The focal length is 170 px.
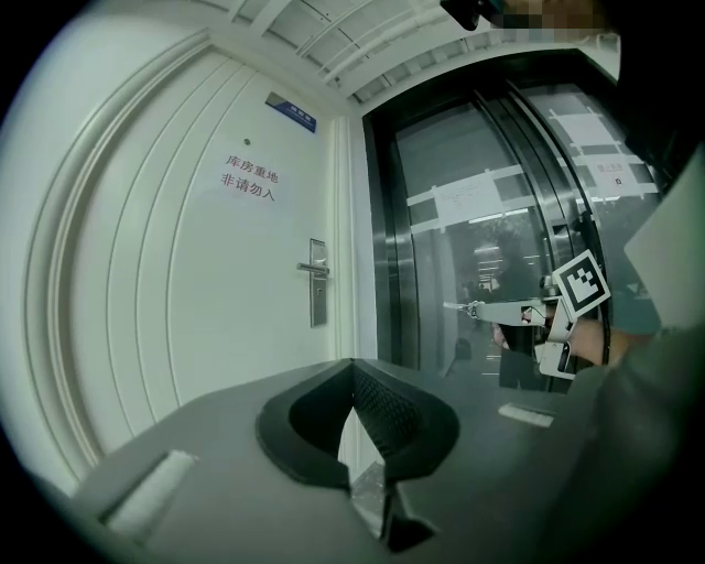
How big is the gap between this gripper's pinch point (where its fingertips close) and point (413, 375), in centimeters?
3.8

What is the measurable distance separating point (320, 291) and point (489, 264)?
749mm

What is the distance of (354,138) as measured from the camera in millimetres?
902

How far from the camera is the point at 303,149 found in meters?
0.618

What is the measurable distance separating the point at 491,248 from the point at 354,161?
86.2cm

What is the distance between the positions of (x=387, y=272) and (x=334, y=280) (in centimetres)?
31.1

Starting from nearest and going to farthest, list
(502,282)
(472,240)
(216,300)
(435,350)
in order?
(216,300) < (502,282) < (472,240) < (435,350)

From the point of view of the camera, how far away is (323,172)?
2.295 ft

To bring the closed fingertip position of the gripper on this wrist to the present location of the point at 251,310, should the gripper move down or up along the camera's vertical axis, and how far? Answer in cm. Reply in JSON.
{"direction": "down", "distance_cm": 3.8}

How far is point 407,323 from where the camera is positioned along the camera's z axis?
0.853 metres

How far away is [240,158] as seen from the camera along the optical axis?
41.5 cm

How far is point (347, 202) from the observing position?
2.410 ft

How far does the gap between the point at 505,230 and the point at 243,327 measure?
3.503 feet

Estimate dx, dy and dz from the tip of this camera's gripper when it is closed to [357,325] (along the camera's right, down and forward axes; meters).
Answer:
(0.011, 0.145, 0.570)

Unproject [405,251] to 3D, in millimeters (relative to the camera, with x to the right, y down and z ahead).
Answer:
(296, -150, 898)

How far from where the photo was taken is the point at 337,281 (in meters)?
0.657

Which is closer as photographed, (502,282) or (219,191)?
(219,191)

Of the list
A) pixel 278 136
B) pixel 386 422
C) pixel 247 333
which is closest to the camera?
pixel 386 422

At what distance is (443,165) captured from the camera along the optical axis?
782 mm

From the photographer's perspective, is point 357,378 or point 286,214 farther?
point 286,214

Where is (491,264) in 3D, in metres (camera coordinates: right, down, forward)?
(0.623, -0.060, 0.617)

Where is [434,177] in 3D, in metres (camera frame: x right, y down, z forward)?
(0.471, -0.582, 0.818)

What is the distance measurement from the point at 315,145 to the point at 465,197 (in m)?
0.794

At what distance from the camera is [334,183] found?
715 mm

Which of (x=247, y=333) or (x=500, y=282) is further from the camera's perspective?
(x=500, y=282)

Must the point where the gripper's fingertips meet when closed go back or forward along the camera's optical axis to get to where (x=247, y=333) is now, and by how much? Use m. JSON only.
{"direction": "forward", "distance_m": 0.302}

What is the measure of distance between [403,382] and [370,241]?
2.754ft
